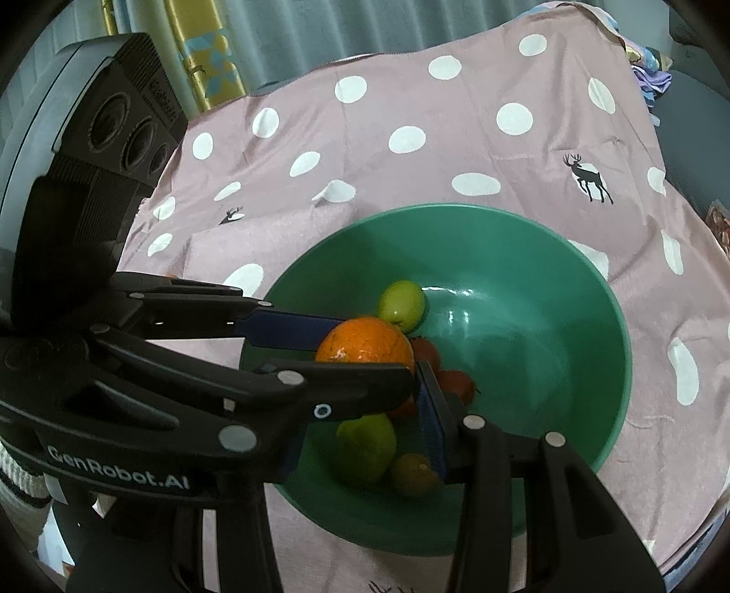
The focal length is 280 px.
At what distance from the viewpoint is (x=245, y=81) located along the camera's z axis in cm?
74.1

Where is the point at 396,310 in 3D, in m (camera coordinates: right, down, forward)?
(0.021, 0.009, 0.200)

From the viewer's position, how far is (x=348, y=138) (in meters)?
0.48

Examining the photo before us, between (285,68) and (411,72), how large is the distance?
0.59 meters

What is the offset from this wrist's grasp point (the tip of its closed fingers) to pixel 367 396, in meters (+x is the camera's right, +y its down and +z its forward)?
(-0.001, -0.008, -0.051)

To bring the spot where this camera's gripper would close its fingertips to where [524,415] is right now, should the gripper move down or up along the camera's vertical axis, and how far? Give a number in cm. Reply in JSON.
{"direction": "down", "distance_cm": 3.9}

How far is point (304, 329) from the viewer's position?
0.13 metres

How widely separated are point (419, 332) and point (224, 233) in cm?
31.4

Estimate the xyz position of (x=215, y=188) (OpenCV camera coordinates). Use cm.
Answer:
(-36.6, -26.3, 56.9)

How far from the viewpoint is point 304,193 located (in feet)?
1.40

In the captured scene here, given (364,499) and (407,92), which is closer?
(364,499)

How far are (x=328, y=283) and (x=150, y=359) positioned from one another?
0.512ft

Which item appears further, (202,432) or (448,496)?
(448,496)

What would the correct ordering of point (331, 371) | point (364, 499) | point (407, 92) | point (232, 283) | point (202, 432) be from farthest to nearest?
1. point (407, 92)
2. point (232, 283)
3. point (364, 499)
4. point (331, 371)
5. point (202, 432)

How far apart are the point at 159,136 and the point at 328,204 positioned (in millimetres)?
277

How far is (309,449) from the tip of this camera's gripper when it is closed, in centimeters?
6.4

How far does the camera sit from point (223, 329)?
11.6cm

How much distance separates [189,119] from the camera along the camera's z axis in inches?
31.23

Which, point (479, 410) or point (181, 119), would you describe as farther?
point (479, 410)

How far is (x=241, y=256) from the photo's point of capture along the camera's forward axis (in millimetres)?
346

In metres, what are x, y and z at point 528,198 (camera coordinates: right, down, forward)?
(0.209, -0.128, 0.302)

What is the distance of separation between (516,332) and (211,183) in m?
0.70

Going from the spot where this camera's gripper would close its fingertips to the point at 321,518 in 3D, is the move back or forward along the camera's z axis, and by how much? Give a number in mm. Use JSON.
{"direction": "back", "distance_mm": 50}

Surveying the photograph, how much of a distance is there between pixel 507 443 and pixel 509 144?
1.528ft

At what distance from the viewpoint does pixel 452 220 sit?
7.58 inches

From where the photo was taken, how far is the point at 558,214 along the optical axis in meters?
0.28

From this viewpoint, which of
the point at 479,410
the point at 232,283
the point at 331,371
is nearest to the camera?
the point at 331,371
